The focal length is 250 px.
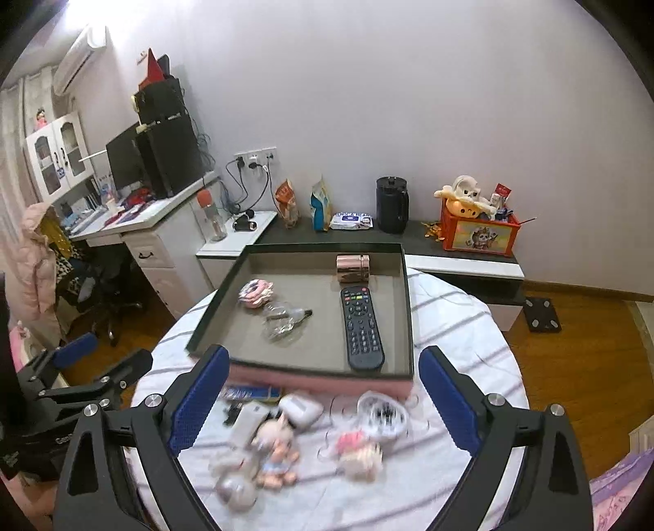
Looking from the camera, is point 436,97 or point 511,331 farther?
point 511,331

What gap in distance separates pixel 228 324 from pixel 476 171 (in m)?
1.133

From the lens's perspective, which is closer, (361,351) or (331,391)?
(331,391)

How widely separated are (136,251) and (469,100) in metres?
1.640

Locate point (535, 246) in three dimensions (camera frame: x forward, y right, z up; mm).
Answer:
(1012, 1175, 185)

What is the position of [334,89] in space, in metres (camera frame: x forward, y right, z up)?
(0.834, 0.049, 0.801)

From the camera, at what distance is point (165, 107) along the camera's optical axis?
78.5 centimetres

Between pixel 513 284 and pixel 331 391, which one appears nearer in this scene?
pixel 331 391

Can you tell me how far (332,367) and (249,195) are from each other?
119.1cm

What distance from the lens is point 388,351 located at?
1.024ft

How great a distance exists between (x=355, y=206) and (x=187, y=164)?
2.858ft

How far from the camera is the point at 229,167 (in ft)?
3.877

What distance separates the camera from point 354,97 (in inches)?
33.20

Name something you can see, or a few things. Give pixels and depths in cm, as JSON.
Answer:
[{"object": "black remote", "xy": [362, 327], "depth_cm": 32.7}, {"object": "red toy crate", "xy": [478, 233], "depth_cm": 85.1}, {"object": "white striped cloth", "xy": [462, 323], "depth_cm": 32.2}, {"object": "pink toy", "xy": [360, 449], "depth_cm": 20.0}, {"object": "dark kettle", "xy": [391, 204], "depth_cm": 98.0}, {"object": "pig figurine", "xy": [276, 449], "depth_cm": 20.6}]

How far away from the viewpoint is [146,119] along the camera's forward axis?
76.1cm

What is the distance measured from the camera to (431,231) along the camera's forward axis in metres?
1.047

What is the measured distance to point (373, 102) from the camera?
2.748ft

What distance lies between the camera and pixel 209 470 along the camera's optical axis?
0.208 metres
